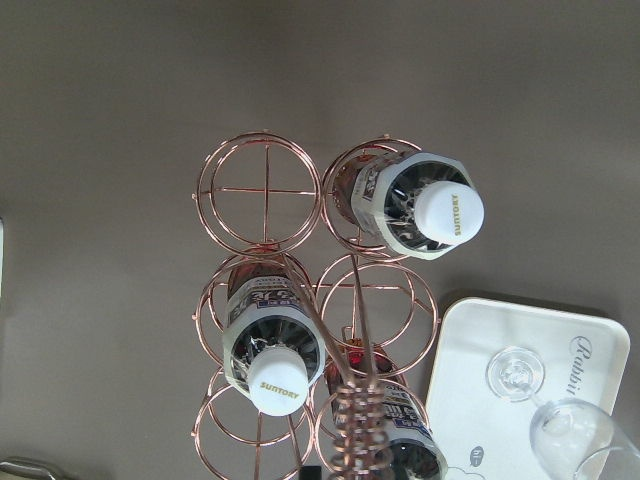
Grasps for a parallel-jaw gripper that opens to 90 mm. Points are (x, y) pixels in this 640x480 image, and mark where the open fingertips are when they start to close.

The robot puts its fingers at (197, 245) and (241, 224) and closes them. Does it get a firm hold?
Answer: No

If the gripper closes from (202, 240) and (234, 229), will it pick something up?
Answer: No

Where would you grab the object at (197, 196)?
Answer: [[181, 206], [221, 184]]

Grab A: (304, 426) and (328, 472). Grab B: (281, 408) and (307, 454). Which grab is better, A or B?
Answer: B

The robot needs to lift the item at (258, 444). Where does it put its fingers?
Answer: [[267, 428], [276, 446]]

